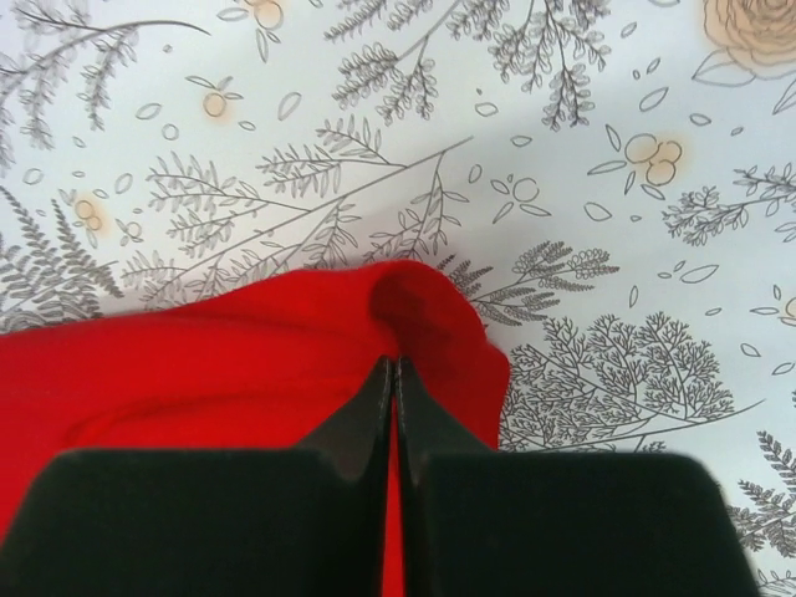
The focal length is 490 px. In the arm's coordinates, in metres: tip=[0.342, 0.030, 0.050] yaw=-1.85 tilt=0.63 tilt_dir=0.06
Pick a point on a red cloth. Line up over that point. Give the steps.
Red cloth: at (244, 367)
Spot straight below the gripper: (420, 325)
Offset right in the picture ≈ -0.077 m
Offset up in the picture ≈ -0.025 m
Picture right, in the arm's axes = (cos(yaw), sin(yaw)) = (cos(-1.85), sin(-1.85)) = (-0.276, -0.961)
Picture up, in the arm's axes = (-sin(yaw), cos(yaw)) = (0.961, -0.276)
Move = offset right × picture right + offset up × picture up = -0.077 × (-0.276, -0.961) + (-0.025) × (0.961, -0.276) = (-0.003, 0.081) m
Target = tip + move = (0.342, 0.030) + (-0.003, 0.081) = (0.339, 0.111) m
Distance to move = √((-0.003)² + 0.081²) = 0.081 m
Lined up before the move (within 0.02 m)? 0.081 ≥ 0.02, so no
